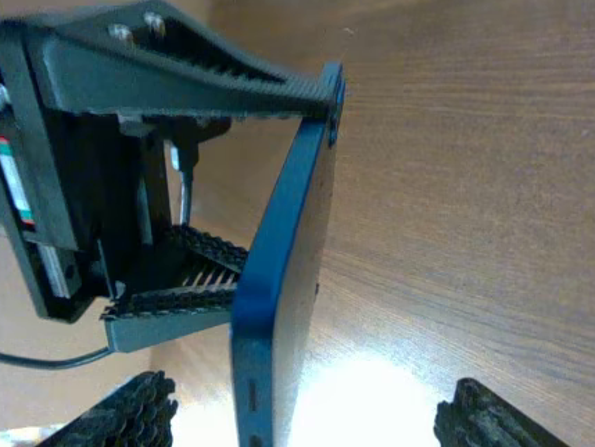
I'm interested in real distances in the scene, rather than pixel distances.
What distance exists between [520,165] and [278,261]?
28.9 centimetres

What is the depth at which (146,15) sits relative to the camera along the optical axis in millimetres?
148

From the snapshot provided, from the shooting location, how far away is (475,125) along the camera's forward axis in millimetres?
352

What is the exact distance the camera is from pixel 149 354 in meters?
0.83

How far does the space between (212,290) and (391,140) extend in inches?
11.38

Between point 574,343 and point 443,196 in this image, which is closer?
point 574,343

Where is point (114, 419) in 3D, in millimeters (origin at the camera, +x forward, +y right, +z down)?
(72, -29, 32)

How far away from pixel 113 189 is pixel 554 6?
0.32 m

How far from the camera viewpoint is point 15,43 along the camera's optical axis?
11.6cm

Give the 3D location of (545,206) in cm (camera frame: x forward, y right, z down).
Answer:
(30.2, 17.0, -1.2)

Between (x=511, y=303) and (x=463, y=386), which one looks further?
(x=511, y=303)

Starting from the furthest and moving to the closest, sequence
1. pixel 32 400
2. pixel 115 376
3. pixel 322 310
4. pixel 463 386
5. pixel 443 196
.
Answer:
pixel 115 376 → pixel 32 400 → pixel 322 310 → pixel 443 196 → pixel 463 386

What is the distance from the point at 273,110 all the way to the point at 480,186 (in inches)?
10.10

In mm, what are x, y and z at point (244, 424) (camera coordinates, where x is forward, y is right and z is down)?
(90, -11, 40)

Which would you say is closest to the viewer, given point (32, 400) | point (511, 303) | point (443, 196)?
point (511, 303)

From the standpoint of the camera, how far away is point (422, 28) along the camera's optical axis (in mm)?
406

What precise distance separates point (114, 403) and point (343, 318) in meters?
0.38

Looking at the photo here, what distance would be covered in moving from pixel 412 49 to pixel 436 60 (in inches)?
1.30

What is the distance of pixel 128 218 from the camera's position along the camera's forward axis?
18.7 cm

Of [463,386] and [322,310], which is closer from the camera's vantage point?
[463,386]

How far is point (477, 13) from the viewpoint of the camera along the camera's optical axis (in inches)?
14.23

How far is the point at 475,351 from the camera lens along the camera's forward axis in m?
0.33

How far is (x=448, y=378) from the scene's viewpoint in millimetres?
347
